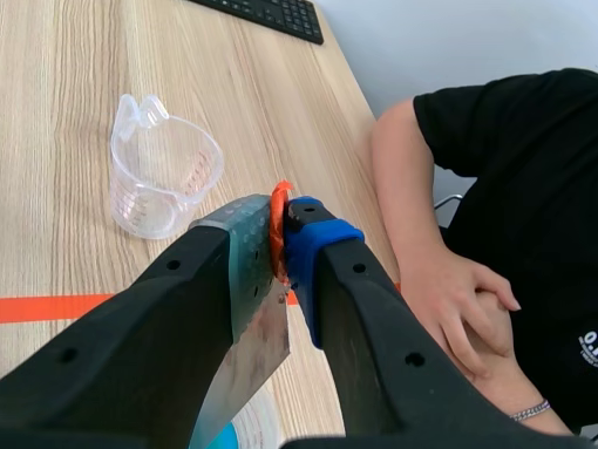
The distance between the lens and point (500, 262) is 60 cm.
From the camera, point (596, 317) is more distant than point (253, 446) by 19 cm.
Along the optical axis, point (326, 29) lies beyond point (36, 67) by 38 cm.
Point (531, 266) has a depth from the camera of 56 cm.
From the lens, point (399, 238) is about 57 cm away.
